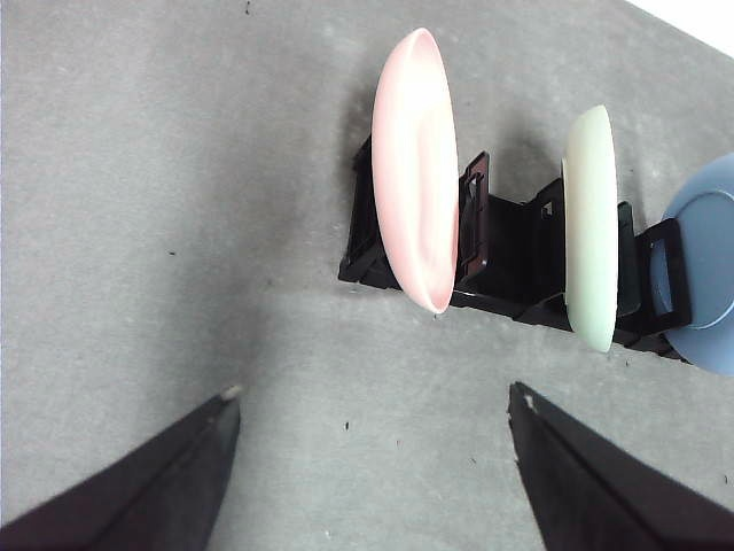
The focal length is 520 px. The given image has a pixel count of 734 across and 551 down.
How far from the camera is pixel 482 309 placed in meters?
0.468

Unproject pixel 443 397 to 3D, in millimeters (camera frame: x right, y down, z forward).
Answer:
(56, 100, 429)

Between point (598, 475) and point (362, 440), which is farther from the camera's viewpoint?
point (362, 440)

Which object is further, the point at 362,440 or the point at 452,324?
the point at 452,324

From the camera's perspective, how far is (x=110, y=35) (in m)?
0.420

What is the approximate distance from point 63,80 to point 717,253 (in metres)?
0.545

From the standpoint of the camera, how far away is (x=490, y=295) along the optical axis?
446 millimetres

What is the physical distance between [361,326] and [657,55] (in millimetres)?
606

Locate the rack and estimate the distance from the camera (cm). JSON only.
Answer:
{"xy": [517, 265], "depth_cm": 49.0}

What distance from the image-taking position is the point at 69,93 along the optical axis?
39.2 centimetres

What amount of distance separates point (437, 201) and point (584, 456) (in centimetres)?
32.4

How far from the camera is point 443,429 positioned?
16.52 inches

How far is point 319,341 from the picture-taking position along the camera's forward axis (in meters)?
0.404

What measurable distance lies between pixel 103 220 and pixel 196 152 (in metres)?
0.090

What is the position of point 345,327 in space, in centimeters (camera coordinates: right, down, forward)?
(-2.4, 4.1, 41.6)

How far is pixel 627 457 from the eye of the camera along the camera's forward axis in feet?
0.288

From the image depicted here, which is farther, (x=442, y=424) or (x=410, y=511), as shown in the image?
(x=442, y=424)

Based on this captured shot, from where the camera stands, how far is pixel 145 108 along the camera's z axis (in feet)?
1.350
